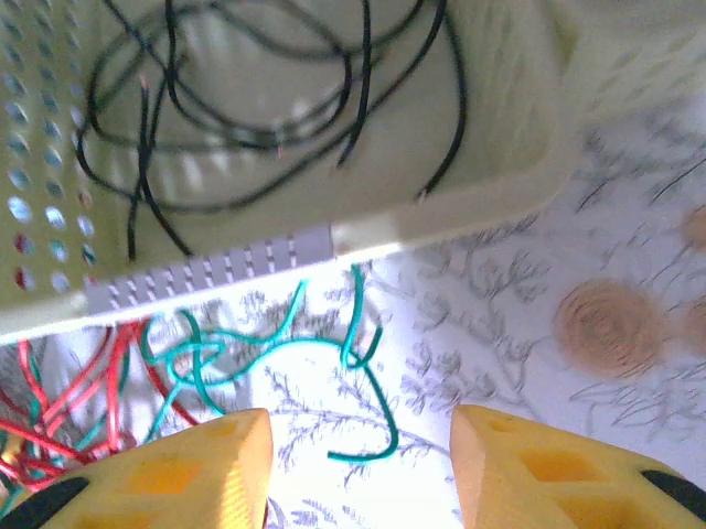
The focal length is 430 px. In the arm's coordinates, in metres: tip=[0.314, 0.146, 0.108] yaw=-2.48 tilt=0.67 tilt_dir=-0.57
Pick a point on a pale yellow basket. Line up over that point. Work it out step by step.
Pale yellow basket: at (50, 43)
Spot straight below the gripper: (415, 386)
Error right in the picture ≈ -0.169 m
Error up in the picture ≈ 0.168 m
Picture right, in the arm's axes = (cos(yaw), sin(yaw)) = (cos(-2.48), sin(-2.48)) = (-0.789, -0.614)
Picture up, in the arm's axes = (-sin(yaw), cos(yaw)) = (0.614, -0.789)
Move = error right × picture right + error up × picture up = -0.169 × (-0.789, -0.614) + 0.168 × (0.614, -0.789) = (0.236, -0.029) m
Target = tip + move = (0.314, 0.146) + (0.236, -0.029) = (0.550, 0.117) m
Length of the move = √(0.236² + (-0.029)²) = 0.238 m
Lined up to begin with (within 0.02 m)? 0.238 ≥ 0.02, so no
